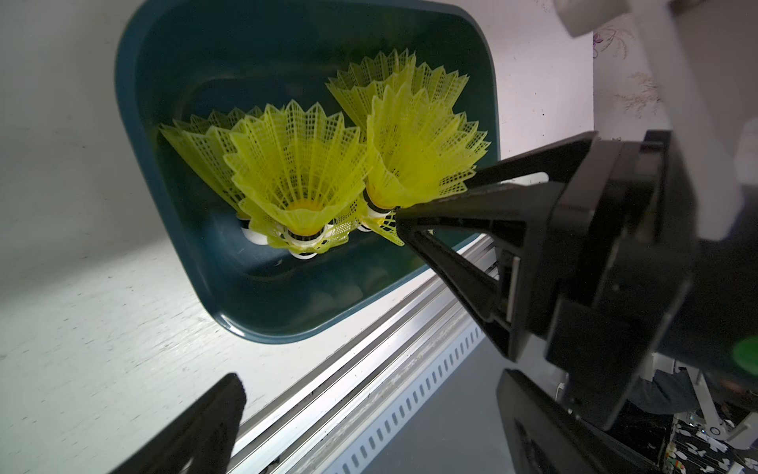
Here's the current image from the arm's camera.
How far do the arm's fingertips sit from the shuttlecock located at <298, 163> in inches?
4.2 inches
How much approach distance remains between the fingertips and the dark teal storage box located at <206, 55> in inches?
4.3 inches
For alignment with the dark teal storage box, is a left correction of the hand required? Yes or no?
yes
Where is the dark teal storage box vertically relative to where my hand is pointing, in the wrist camera image in inches?
up: 4.1 inches
